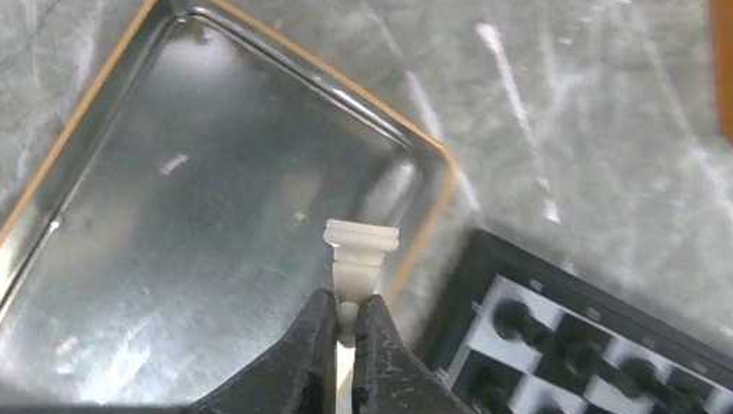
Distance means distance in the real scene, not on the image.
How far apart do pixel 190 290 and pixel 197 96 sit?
7.7 cm

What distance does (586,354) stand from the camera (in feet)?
0.87

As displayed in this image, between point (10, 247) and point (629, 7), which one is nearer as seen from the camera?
point (10, 247)

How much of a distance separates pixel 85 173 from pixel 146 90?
3.9cm

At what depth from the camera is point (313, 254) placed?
0.839ft

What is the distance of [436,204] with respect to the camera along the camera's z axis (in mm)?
264

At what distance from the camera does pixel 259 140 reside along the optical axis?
0.25 meters

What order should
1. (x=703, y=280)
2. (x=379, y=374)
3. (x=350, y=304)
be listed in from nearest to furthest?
(x=379, y=374) → (x=350, y=304) → (x=703, y=280)

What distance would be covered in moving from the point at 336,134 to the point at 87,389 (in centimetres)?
14.2

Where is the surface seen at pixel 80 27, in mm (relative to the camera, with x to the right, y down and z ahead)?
(-107, -67, 234)

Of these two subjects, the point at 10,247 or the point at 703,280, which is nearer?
the point at 10,247

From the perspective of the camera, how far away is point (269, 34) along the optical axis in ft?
0.81

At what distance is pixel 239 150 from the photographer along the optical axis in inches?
9.70

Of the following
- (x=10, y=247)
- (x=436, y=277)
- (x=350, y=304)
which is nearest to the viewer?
(x=350, y=304)

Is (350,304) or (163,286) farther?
(163,286)

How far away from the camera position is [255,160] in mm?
248

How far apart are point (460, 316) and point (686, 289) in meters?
0.12

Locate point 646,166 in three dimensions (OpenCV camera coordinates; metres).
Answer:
(0.130, -0.019, 0.284)

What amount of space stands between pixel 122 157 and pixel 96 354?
0.08 meters

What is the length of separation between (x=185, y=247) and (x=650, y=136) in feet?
0.70

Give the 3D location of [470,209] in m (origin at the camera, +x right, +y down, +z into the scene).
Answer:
(0.046, 0.001, 0.270)

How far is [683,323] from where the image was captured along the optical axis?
0.29 metres

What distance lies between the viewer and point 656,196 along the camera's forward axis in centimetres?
28.6
